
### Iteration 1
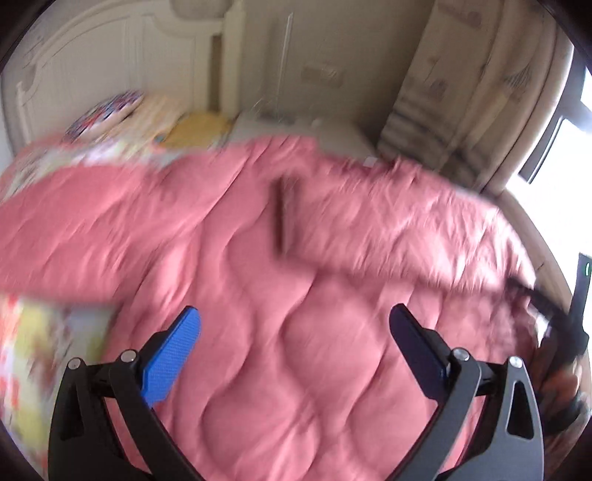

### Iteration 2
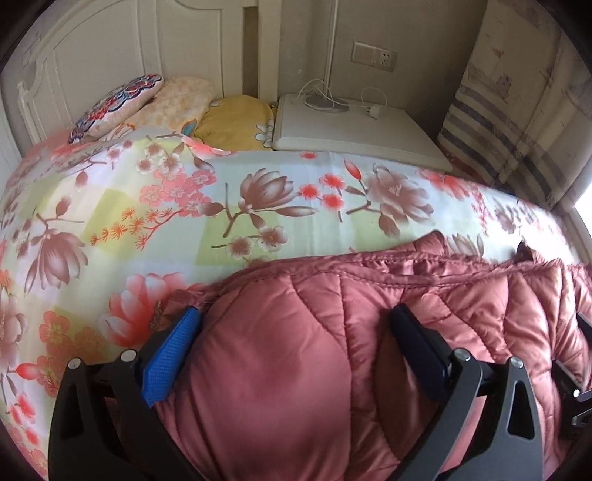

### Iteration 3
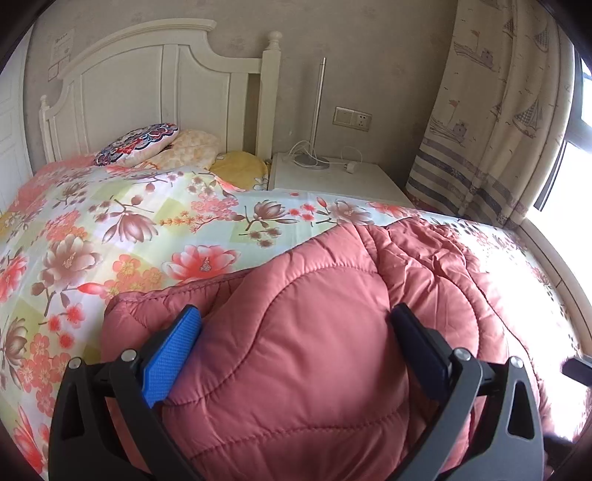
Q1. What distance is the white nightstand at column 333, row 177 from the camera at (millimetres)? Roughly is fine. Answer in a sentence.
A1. It's roughly 839 millimetres from the lens.

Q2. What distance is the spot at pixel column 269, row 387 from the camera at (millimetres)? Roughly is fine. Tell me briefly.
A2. Roughly 78 millimetres.

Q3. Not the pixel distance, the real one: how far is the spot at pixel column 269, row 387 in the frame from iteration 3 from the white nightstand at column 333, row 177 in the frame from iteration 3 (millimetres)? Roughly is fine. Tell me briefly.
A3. Somewhere around 837 millimetres.

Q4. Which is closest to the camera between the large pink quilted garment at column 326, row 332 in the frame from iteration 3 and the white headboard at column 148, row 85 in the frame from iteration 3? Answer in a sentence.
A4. The nearer one is the large pink quilted garment.

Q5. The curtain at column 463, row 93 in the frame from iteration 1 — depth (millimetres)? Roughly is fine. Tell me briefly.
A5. Estimated at 462 millimetres.

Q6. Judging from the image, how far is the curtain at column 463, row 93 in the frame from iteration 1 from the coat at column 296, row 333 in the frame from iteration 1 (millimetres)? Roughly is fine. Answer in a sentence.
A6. It comes to 836 millimetres.

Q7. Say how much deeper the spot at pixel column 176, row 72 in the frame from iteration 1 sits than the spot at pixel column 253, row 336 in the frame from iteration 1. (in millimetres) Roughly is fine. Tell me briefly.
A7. Roughly 507 millimetres.

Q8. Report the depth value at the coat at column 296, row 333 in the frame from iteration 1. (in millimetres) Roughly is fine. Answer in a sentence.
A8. The coat at column 296, row 333 in the frame from iteration 1 sits about 155 millimetres away.

